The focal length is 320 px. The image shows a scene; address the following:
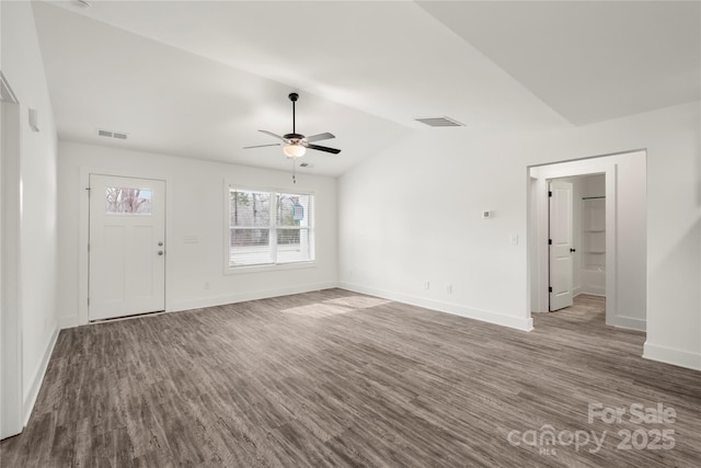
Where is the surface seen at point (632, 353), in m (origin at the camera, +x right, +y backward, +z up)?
(3.04, -3.42, -1.29)

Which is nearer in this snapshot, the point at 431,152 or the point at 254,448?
the point at 254,448

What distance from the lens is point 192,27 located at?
8.16ft

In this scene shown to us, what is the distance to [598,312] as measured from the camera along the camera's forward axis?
516 centimetres

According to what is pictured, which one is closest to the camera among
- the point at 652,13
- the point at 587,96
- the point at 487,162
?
the point at 652,13

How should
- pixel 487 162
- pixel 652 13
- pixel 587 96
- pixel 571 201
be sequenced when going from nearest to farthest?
pixel 652 13 < pixel 587 96 < pixel 487 162 < pixel 571 201

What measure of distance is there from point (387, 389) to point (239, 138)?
411 cm

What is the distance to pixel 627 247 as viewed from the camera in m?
4.46

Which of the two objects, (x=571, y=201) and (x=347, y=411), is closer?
(x=347, y=411)

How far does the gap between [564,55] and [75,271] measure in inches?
236

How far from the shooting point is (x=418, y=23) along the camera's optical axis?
83.0 inches

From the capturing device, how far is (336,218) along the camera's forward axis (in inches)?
291

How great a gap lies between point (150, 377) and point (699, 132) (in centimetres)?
558

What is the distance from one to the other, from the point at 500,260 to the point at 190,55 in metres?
4.48

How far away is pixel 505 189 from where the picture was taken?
445cm

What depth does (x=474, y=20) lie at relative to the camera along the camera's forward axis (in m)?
1.96

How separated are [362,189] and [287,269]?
7.47ft

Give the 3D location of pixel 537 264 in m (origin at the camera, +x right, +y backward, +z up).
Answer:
(2.99, -5.08, -0.49)

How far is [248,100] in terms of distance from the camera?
3.93 m

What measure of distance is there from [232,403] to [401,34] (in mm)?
3001

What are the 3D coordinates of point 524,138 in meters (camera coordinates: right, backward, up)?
(2.31, -4.23, 1.27)

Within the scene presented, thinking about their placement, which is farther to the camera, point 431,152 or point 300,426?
point 431,152

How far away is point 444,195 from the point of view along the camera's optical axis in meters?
5.21
